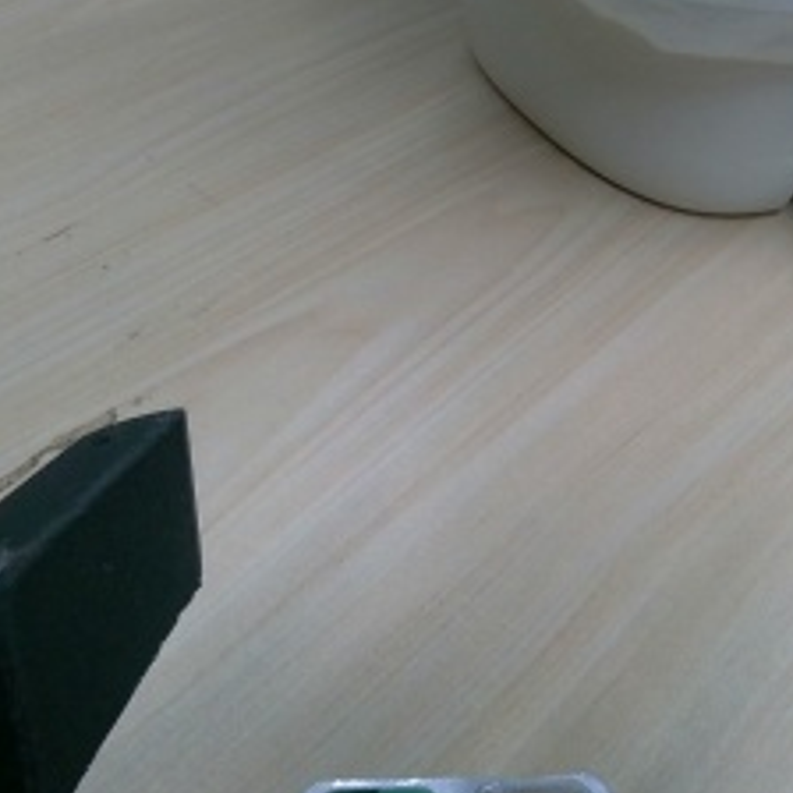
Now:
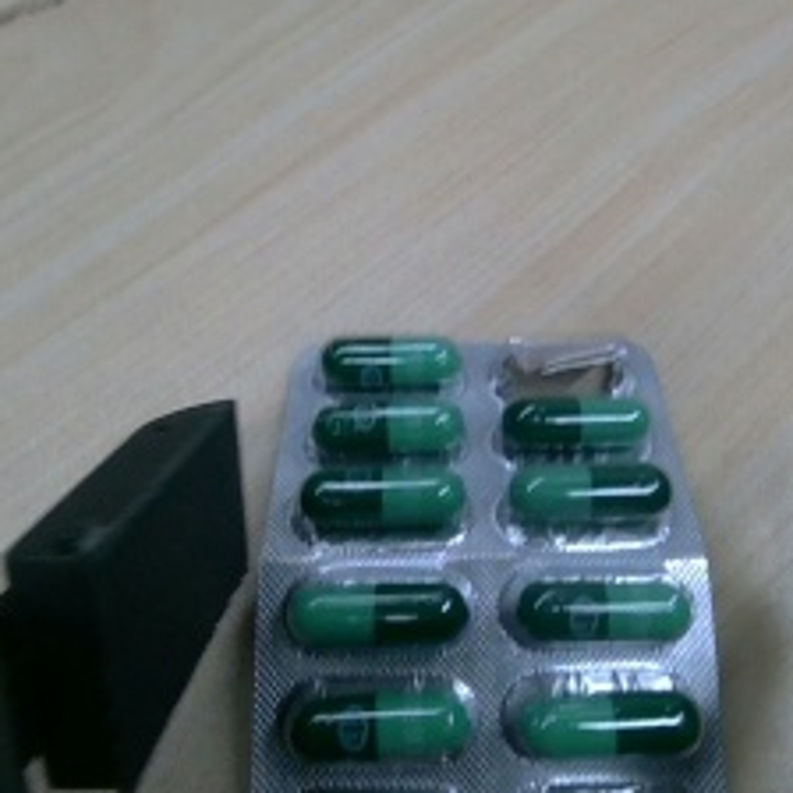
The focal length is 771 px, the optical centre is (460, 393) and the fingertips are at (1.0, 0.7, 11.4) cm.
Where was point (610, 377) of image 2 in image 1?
out of view
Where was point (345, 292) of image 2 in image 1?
[341, 723]
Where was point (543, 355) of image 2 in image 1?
out of view
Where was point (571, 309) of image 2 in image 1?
[540, 736]
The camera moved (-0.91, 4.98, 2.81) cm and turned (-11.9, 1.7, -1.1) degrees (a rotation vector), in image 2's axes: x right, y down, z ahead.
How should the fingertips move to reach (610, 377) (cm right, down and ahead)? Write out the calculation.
Match in image 1: out of view, so can't triangulate
Depth ~ 12.5 cm
Right of the camera = (x - centre x) * depth / focal length = (610 - 460) * 12.5 / 771 = 2.4 cm
Down from the camera = (y - centre y) * depth / focal length = (377 - 393) * 12.5 / 771 = -0.3 cm
From the fingertips = (right, down, depth) - fingertips = (2.4, -0.3, 12.5) - (1.0, 0.7, 11.4) = (1.4, -1.0, 1.1) cm
Would closing now pinch that exact spot? maybe
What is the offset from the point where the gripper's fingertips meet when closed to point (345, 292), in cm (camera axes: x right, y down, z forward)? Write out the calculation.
Match in image 1: (341, 723)
Lens distortion: small
Corrected for the turn = (341, 723) rotated by (11.9, -1.7, 1.1) degrees = (321, 545)
Disparity in y = 545 - 292 = 253 px
Pixels from centre = 545 - 393 = 152 px
Depth = (focal length * move down - pixels from centre * move ahead) / disparity = (771 * 4.98 - 152 * 2.81) / 253 = (3839.58 - 427.12) / 253 = 3412.46 / 253 = 13.5 cm
Right of the camera = (x - centre x) * depth / focal length = (345 - 460) * 13.5 / 771 = -2.0 cm
Down from the camera = (y - centre y) * depth / focal length = (292 - 393) * 13.5 / 771 = -1.8 cm
From the fingertips = (right, down, depth) - fingertips = (-2.0, -1.8, 13.5) - (1.0, 0.7, 11.4) = (-3.0, -2.5, 2.1) cm
Would closing now pinch that exact spot? no
